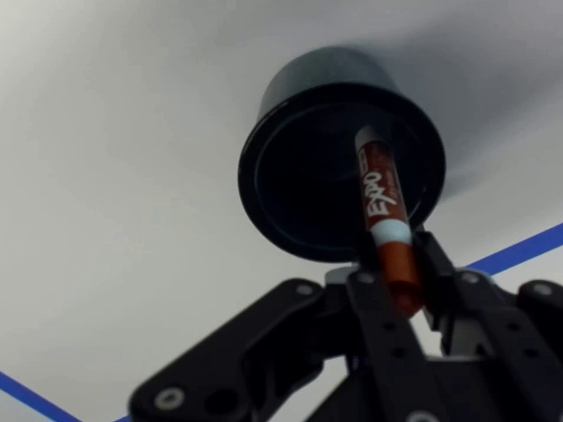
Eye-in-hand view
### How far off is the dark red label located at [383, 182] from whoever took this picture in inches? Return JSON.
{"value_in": 7.6}

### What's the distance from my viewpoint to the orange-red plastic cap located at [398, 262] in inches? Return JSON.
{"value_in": 6.0}

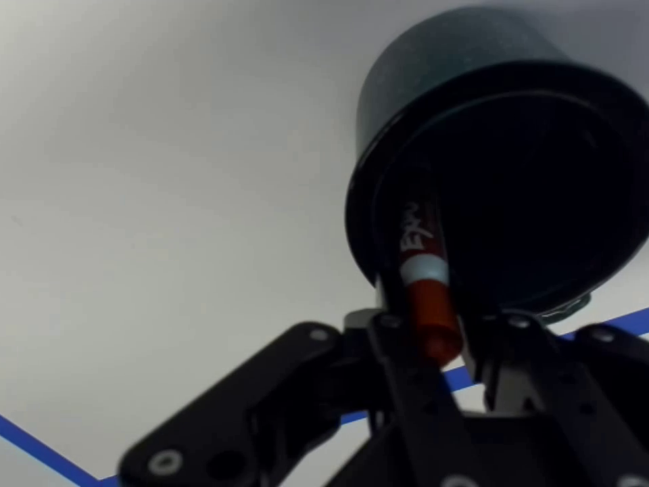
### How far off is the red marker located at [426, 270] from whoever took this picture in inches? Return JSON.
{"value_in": 6.5}

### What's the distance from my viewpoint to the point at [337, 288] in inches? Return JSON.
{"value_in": 12.2}

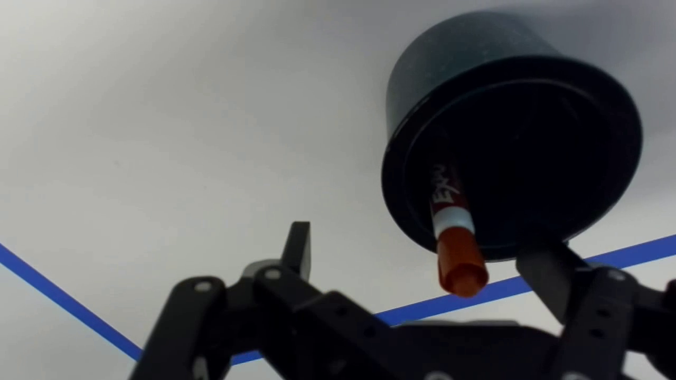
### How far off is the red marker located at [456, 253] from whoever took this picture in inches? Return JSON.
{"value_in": 5.9}

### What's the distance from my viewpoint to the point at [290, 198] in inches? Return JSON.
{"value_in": 11.6}

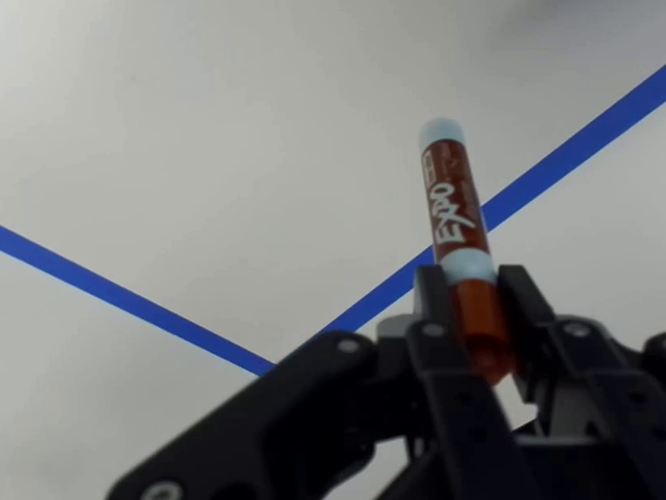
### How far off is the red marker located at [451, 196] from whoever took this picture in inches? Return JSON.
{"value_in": 7.7}

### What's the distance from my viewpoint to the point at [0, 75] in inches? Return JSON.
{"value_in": 14.2}

